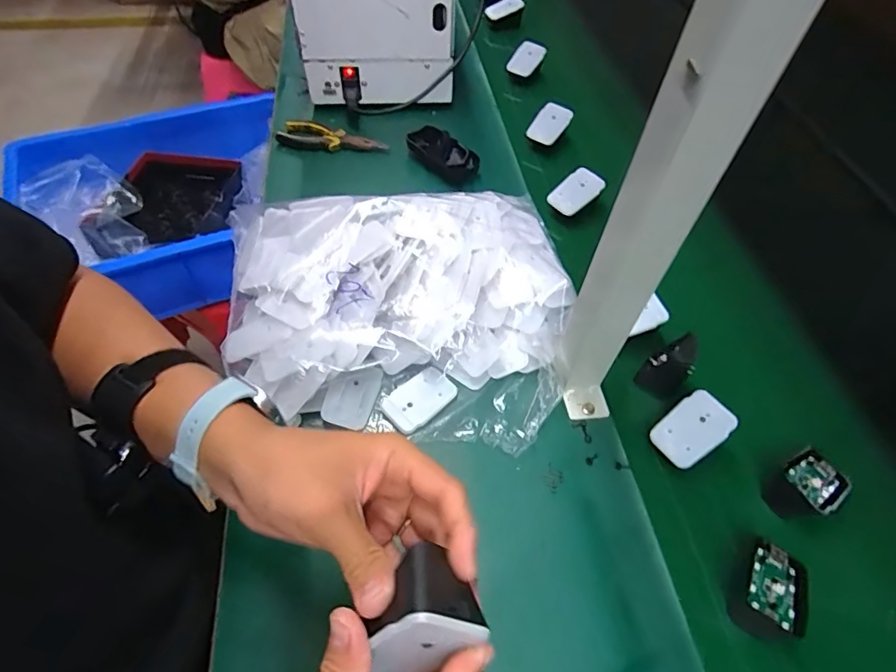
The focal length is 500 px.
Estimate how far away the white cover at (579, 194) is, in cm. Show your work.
Opposite edges: (556, 211), (595, 173)
Real size across the view ≈ 7.0 cm
Size in pixels = √((595 - 556)² + (211 - 173)²) = 54 px
Depth = focal length · real size / size in pixels = 500 · 7.0 / 54 = 64.8 cm
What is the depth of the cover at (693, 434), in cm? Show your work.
Opposite edges: (665, 457), (721, 403)
Real size across the view ≈ 7.0 cm
Size in pixels = √((721 - 665)² + (457 - 403)²) = 78 px
Depth = focal length · real size / size in pixels = 500 · 7.0 / 78 = 44.9 cm
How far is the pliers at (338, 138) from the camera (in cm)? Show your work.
Opposite edges: (275, 138), (388, 148)
Real size across the view ≈ 16.2 cm
Size in pixels = √((388 - 275)² + (148 - 138)²) = 113 px
Depth = focal length · real size / size in pixels = 500 · 16.2 / 113 = 71.7 cm
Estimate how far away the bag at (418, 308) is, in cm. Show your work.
Opposite edges: (229, 323), (565, 323)
Real size across the view ≈ 33.2 cm
Size in pixels = 565 - 229 = 336 px
Depth = focal length · real size / size in pixels = 500 · 33.2 / 336 = 49.4 cm
